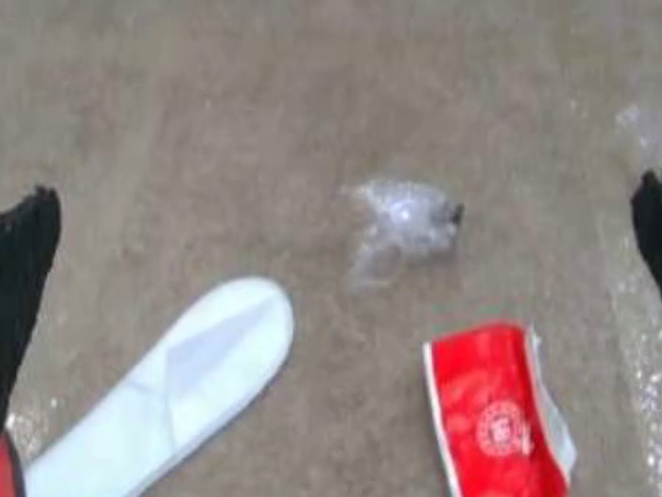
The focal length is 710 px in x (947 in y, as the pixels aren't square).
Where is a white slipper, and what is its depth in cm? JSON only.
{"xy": [164, 403], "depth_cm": 62.6}
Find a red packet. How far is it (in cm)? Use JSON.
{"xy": [494, 449], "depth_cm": 54.9}
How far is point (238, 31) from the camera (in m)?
1.006
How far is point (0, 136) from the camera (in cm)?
90.1
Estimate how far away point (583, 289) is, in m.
0.677
